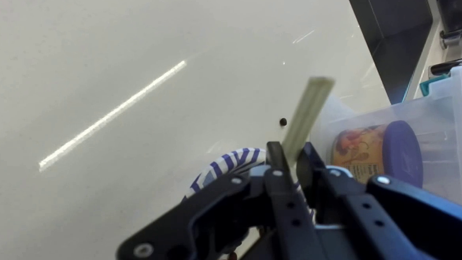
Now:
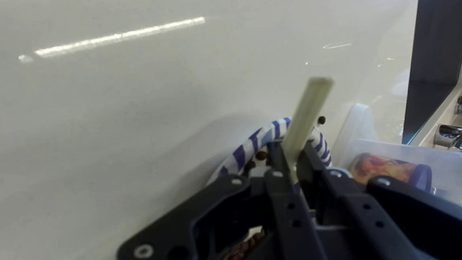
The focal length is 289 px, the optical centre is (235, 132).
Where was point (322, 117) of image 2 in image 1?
[284, 120]
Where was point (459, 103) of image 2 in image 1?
[443, 37]
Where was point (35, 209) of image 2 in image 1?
out of view
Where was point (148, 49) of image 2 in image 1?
[83, 138]
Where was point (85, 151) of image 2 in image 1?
[61, 239]
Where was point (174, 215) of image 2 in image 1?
on the gripper
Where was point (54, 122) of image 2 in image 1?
[25, 227]
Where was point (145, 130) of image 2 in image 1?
[108, 201]
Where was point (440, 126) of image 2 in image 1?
[432, 67]
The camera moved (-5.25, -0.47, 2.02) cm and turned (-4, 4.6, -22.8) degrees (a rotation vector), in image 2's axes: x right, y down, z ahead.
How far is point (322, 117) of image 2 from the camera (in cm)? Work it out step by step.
Same point in image 1: (284, 120)
Lens distortion: small
Without the rotation = (284, 120) rotated by (4, -4.6, 22.8) degrees = (266, 116)
Shift in x = 266 - 322 = -56 px
Pixels from centre = 266 - 235 = 31 px
Depth = (focal length × move right - pixels from centre × move ahead) / shift = (289 × (-5.25) - 31 × 2.02) / (-56) = (-1517.25 - 62.62) / (-56) = -1579.87 / (-56) = 28.2 cm
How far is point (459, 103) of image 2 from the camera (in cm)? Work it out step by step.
Same point in image 1: (443, 37)
Lens distortion: small
Without the rotation = (443, 37) rotated by (4, -4.6, 22.8) degrees = (436, 102)
Shift in x = 436 - 459 = -23 px
Pixels from centre = 436 - 235 = 201 px
Depth = (focal length × move right - pixels from centre × move ahead) / shift = (289 × (-5.25) - 201 × 2.02) / (-23) = (-1517.25 - 406.02) / (-23) = -1923.27 / (-23) = 83.6 cm
